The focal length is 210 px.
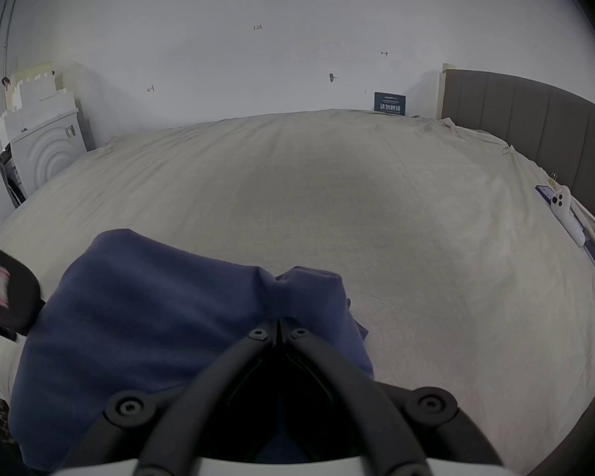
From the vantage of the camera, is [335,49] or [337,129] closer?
[337,129]

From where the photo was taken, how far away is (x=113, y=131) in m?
0.91

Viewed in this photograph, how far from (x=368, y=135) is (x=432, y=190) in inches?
10.83

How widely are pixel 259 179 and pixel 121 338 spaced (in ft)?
0.80

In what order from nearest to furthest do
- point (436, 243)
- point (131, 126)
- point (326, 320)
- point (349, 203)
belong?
point (326, 320) < point (436, 243) < point (349, 203) < point (131, 126)

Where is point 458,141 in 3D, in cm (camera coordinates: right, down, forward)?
(47.7, -27.0, 46.2)

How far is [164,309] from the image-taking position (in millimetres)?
118

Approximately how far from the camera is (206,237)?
193mm

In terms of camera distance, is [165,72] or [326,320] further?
[165,72]

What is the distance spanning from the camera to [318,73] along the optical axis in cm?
81.1

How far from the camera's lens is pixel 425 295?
0.462 feet

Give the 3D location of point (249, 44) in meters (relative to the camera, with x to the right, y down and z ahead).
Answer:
(-0.209, -0.916, 0.707)

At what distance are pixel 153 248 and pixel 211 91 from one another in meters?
1.09

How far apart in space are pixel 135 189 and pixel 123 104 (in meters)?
1.19

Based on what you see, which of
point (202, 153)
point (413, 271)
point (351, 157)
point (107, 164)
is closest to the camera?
point (413, 271)

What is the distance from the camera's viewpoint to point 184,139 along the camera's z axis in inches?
20.78

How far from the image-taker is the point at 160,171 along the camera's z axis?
13.13 inches

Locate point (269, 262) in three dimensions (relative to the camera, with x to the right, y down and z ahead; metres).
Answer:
(-0.023, 0.020, 0.171)

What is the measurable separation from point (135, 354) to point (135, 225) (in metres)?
0.17

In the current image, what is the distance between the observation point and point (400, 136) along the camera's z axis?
47.1 cm

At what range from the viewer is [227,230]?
0.20 meters

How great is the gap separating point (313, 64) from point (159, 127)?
36.15 inches

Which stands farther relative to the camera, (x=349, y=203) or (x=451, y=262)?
(x=349, y=203)
